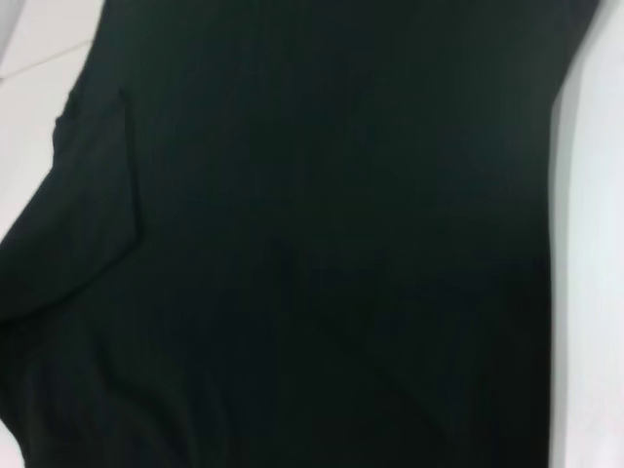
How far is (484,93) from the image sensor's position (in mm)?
296

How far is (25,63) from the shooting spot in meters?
0.750

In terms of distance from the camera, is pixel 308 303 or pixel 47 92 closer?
pixel 308 303

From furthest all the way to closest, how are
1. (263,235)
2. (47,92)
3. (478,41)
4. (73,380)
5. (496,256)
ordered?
(47,92) → (73,380) → (263,235) → (478,41) → (496,256)

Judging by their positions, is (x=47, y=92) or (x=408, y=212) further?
(x=47, y=92)

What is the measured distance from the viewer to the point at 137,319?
1.348 ft

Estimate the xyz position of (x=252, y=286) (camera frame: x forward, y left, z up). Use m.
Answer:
(0.352, 0.039, -0.030)

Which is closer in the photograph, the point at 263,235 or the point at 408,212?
the point at 408,212

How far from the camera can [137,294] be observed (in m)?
0.421

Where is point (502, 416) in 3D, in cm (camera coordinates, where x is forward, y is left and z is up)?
(24.2, -7.5, -7.4)

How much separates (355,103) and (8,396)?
36.3 centimetres

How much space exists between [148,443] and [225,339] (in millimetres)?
81

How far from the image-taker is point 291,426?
0.300 m

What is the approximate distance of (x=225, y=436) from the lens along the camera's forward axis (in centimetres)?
32.4

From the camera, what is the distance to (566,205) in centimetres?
25.4

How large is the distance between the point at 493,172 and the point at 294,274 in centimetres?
12.2

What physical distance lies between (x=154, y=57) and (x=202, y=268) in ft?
0.799

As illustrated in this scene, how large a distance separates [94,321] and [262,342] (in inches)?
6.93

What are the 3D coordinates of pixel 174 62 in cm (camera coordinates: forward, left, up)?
(50.7, 12.3, 14.8)

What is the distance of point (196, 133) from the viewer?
448mm

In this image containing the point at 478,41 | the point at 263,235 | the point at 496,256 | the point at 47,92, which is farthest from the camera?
the point at 47,92

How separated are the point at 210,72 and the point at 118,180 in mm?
120

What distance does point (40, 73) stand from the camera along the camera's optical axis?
705mm
